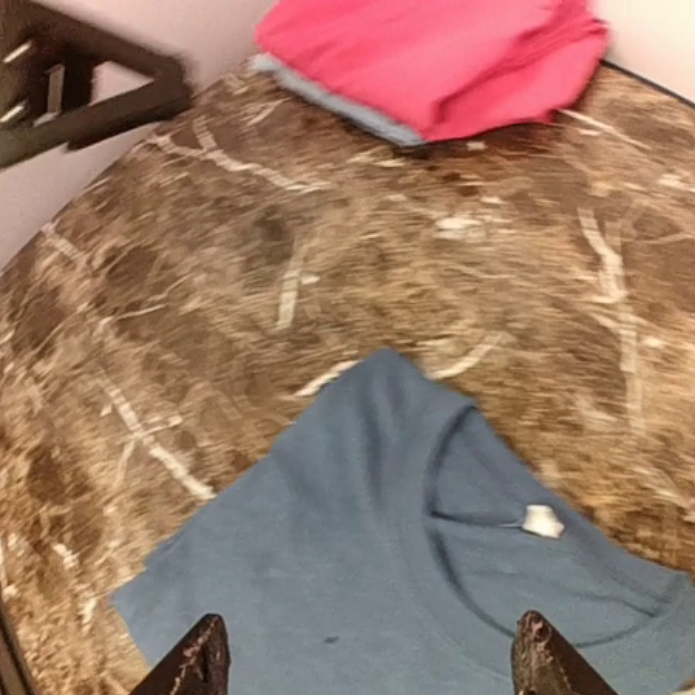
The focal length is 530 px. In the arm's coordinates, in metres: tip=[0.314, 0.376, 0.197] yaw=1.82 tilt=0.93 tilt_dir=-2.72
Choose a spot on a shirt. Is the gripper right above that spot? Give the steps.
Shirt: at (399, 603)
Where the gripper would land: (446, 625)
Error right in the picture ~ -0.023 m
Error up in the picture ~ 0.012 m
Picture right, in the arm's axes = (cos(yaw), sin(yaw)) = (cos(1.82), sin(1.82)) = (-0.247, 0.969)
Picture up, in the arm's axes = (-sin(yaw), cos(yaw)) = (-0.969, -0.247)
Move = error right * picture right + error up * picture up = -0.023 * (-0.247, 0.969) + 0.012 * (-0.969, -0.247) = (-0.006, -0.025) m
Goal = tip + move = (0.314, 0.376) + (-0.006, -0.025) = (0.308, 0.351) m
Distance to move = sqrt((-0.006)**2 + (-0.025)**2) = 0.026 m
Lined up (within 0.02 m)? 0.026 >= 0.02, so no
